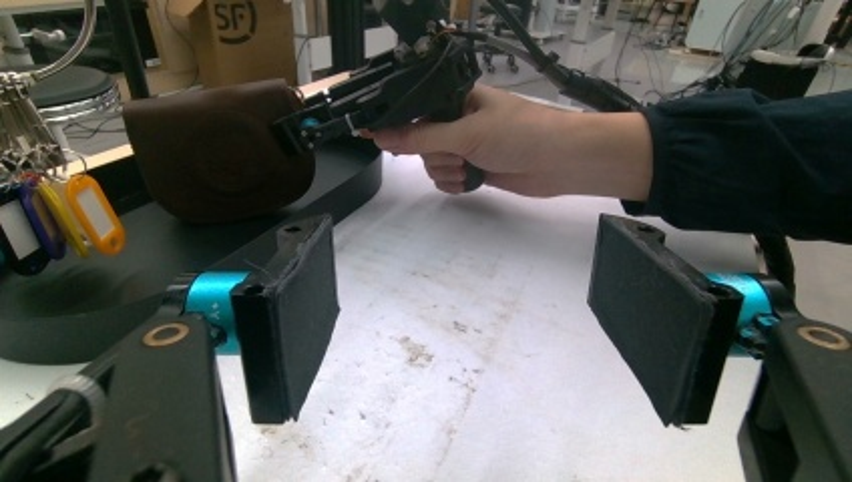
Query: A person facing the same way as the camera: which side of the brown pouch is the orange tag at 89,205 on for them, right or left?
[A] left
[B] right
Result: [A] left
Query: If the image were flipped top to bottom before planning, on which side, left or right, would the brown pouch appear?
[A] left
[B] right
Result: [A] left
